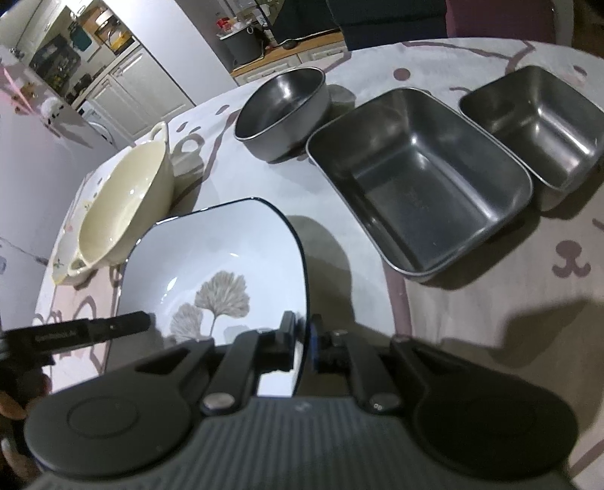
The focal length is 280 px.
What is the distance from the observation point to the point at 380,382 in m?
0.06

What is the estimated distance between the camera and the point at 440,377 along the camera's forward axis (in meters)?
0.06

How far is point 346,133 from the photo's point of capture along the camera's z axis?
0.23 meters

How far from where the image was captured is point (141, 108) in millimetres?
2034

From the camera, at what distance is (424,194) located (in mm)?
213

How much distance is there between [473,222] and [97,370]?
465mm

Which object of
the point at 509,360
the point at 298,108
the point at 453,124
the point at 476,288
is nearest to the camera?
the point at 509,360

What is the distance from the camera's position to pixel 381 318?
190mm

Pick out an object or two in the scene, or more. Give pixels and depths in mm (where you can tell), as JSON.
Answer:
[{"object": "large steel tray", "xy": [419, 181], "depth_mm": 220}, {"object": "round steel bowl", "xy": [283, 109]}]

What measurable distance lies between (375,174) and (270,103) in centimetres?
16.7

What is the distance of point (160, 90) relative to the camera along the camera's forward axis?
1.87 m

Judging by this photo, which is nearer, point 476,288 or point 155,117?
point 476,288

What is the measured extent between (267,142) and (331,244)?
0.13 m

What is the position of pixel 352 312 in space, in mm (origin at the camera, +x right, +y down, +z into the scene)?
(36, 40, 199)

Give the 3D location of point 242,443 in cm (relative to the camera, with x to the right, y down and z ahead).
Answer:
(-1.1, 3.5, 4.4)

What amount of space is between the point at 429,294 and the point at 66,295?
0.61m

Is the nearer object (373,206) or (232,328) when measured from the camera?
(232,328)

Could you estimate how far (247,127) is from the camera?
0.29m
